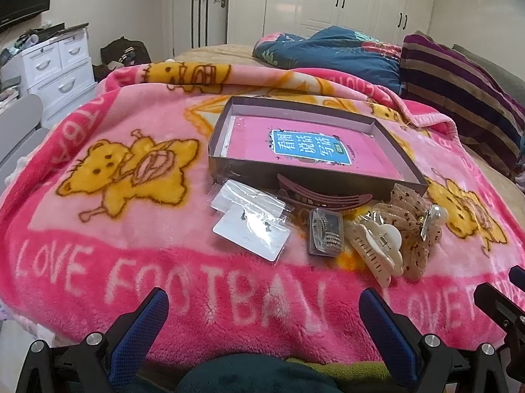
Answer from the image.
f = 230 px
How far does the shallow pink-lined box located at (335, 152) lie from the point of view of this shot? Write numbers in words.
Thirty-five centimetres

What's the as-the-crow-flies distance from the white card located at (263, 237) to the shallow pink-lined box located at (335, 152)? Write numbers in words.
Twenty-two centimetres

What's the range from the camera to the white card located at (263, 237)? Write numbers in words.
Twenty-two centimetres

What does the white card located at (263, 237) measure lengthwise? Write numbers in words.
Six centimetres

